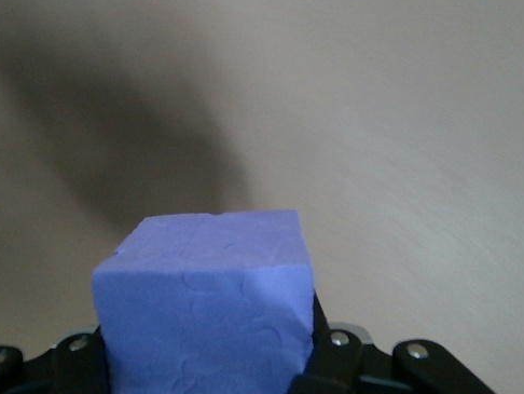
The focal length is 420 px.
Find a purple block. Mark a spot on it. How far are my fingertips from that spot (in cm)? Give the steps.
Where the fingertips would meet: pixel (220, 297), depth ≈ 16.4 cm
Purple block: pixel (204, 295), depth ≈ 10.8 cm
Forward = object depth − fingertip depth = 10.8 − 16.4 = -5.6 cm
Right of the fingertips ≈ -0.1 cm
Down from the fingertips ≈ -2.1 cm
Distance = √(forward² + right² + down²) = √((-5.6)² + (-0.1)² + (-2.1)²) = 6.0 cm
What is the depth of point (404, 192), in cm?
23.9
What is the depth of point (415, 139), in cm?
23.7
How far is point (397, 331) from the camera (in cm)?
24.4
